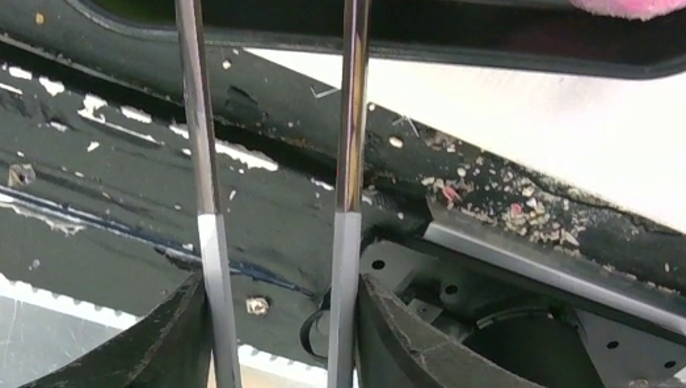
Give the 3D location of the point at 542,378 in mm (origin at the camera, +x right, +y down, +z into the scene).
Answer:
(84, 79, 246)

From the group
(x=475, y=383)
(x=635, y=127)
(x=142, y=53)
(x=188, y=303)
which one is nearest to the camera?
(x=475, y=383)

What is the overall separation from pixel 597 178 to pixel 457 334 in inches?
3.93

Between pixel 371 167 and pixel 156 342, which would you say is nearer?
pixel 156 342

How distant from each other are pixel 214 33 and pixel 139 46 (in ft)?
0.154

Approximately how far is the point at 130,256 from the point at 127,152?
55mm

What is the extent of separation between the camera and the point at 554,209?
0.289 m

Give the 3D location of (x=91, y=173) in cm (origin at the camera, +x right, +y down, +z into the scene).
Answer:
(-11.0, -0.9, 23.8)

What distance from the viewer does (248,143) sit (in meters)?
0.242

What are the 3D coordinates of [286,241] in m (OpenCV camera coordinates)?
(-0.027, 0.023, 0.265)

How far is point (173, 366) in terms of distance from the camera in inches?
3.38

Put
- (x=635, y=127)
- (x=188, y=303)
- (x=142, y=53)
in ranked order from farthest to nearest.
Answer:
(x=635, y=127) → (x=142, y=53) → (x=188, y=303)

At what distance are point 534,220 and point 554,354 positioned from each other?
6.7 centimetres

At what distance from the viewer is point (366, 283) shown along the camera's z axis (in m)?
0.133

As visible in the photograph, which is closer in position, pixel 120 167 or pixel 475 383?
pixel 475 383

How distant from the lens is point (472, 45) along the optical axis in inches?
7.88

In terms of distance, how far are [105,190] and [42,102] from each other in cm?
4.6

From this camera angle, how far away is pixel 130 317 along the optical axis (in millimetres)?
285

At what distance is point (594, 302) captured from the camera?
0.301 meters

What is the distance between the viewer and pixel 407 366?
85 mm

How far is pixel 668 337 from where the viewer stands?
31.2 cm

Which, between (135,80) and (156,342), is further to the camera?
(135,80)
